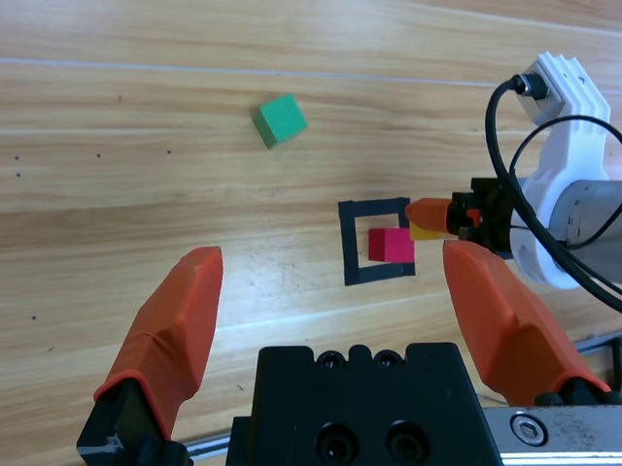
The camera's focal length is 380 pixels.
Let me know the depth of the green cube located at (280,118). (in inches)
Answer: about 15.8 inches
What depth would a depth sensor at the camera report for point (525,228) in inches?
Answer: about 9.9 inches
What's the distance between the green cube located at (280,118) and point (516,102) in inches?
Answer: about 15.0 inches
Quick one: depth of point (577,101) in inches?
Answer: about 9.8 inches
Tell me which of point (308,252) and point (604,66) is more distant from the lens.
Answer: point (604,66)
